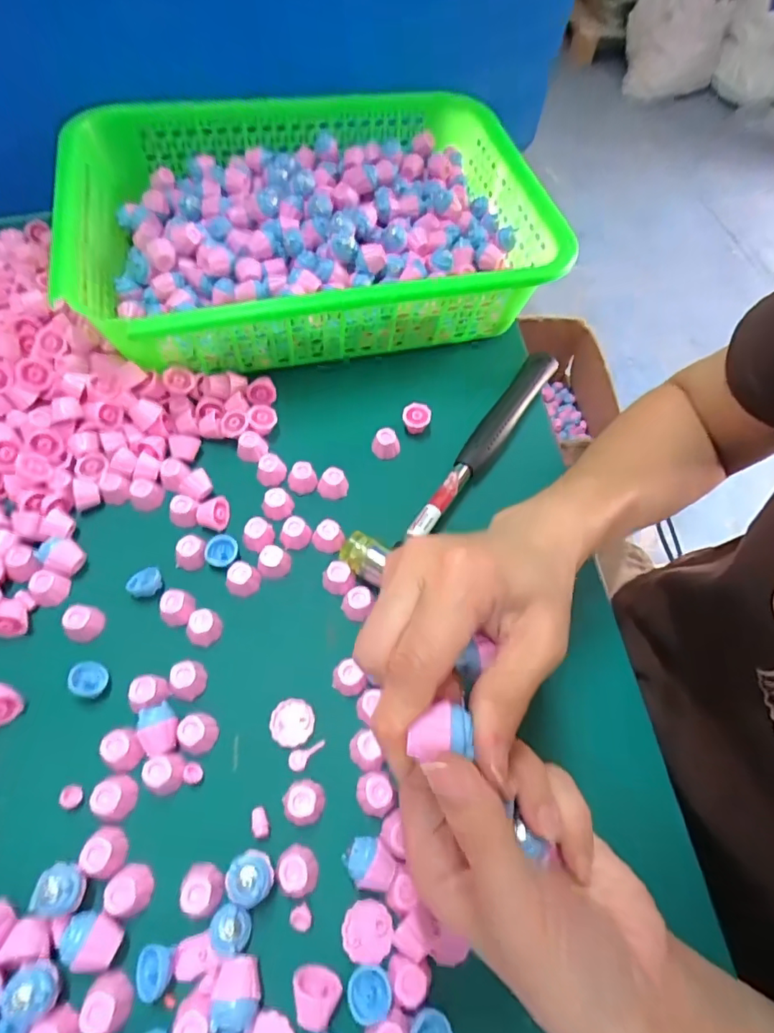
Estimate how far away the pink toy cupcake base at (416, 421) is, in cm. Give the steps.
Edges: (415, 401), (415, 436)
Actual size ≈ 2.5 cm
Apparent size = 436 - 401 = 35 px
Focal length ≈ 530 px
Distance from the camera = focal length × actual size / apparent size = 530 × 2.5 / 35 = 37.9 cm
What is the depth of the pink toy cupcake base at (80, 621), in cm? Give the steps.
Edges: (61, 623), (105, 623)
Actual size ≈ 2.6 cm
Apparent size = 105 - 61 = 44 px
Distance from the camera = focal length × actual size / apparent size = 530 × 2.6 / 44 = 31.3 cm
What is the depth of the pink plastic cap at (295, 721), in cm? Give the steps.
Edges: (292, 698), (292, 750)
Actual size ≈ 2.8 cm
Apparent size = 750 - 698 = 52 px
Distance from the camera = focal length × actual size / apparent size = 530 × 2.8 / 52 = 28.5 cm
